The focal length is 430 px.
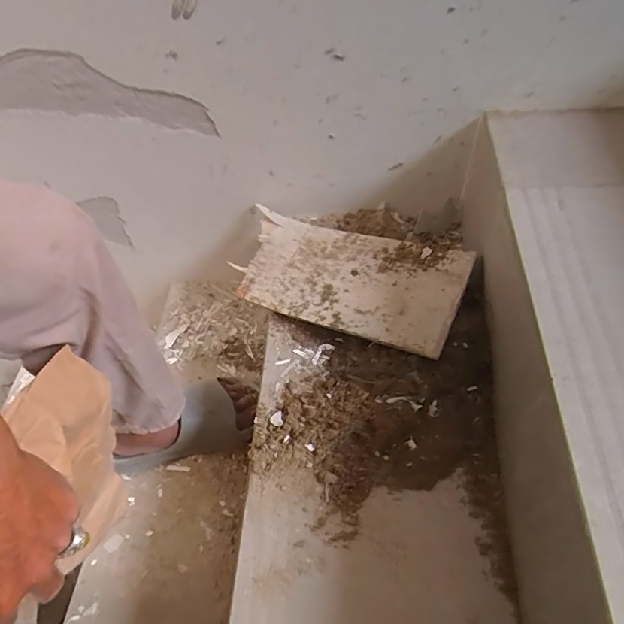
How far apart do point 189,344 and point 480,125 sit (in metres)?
0.586

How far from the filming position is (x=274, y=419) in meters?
0.517

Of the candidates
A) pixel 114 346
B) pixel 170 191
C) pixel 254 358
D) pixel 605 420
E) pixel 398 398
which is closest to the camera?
pixel 605 420

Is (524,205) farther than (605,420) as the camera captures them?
Yes

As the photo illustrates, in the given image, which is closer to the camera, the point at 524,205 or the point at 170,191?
the point at 524,205

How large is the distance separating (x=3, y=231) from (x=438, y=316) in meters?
0.417

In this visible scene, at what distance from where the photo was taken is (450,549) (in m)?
0.434

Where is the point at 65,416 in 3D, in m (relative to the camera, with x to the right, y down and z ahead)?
(-0.188, 0.080, 0.326)

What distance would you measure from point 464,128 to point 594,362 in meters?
0.331

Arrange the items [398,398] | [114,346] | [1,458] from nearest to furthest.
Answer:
[1,458]
[114,346]
[398,398]

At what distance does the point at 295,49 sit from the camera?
47.7cm

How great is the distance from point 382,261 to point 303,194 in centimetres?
17.8

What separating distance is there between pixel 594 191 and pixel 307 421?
39.5cm

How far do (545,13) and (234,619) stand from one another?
65.2 cm

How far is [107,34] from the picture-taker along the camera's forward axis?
18.36 inches

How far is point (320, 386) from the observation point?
53.7 cm

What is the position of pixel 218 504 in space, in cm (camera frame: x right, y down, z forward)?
(-14.2, 29.2, 64.5)

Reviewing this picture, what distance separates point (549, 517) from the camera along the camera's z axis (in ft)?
1.111

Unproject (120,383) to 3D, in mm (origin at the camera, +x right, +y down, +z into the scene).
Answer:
(-217, 81, 484)

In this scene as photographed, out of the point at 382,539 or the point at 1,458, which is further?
the point at 382,539

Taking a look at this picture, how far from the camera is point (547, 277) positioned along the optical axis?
1.252 ft

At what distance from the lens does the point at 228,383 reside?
2.330 ft

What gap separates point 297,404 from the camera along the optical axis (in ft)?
1.703
